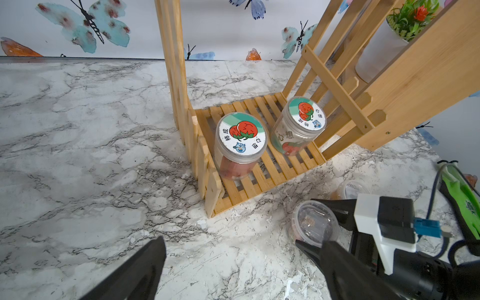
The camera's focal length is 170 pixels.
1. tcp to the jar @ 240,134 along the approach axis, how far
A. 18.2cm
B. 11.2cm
A
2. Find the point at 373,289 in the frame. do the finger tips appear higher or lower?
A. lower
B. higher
B
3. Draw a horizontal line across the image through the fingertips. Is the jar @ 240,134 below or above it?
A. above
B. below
A
